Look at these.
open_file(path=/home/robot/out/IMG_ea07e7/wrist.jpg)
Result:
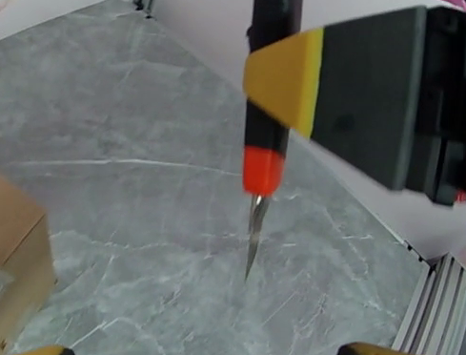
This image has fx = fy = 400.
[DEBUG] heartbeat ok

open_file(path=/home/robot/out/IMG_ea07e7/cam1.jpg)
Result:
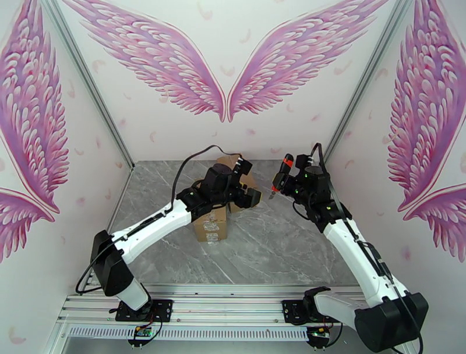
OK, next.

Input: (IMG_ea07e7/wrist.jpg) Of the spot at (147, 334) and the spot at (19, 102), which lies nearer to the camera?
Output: spot at (147, 334)
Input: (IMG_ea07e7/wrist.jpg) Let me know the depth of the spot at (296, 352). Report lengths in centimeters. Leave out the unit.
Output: 41.5
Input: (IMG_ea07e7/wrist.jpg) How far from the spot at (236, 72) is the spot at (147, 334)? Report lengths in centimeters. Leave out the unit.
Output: 47.9
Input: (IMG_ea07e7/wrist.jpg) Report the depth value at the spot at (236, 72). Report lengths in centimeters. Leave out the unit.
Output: 69.4
